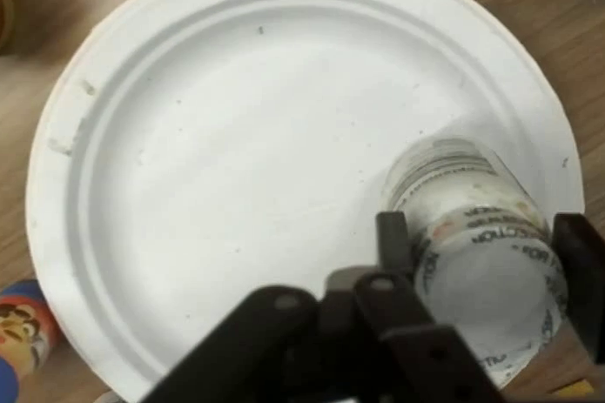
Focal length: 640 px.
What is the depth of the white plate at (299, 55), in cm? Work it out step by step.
True size ≈ 19.8 cm
Edge pixels: (29, 240), (510, 34)
Apparent size = sqrt((510 - 29)^2 + (240 - 34)^2) = 523 px
Depth = focal length * true size / apparent size = 640 * 19.8 / 523 = 24.2 cm
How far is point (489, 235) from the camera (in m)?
0.149
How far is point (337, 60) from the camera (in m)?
0.252
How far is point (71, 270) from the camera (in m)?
0.250
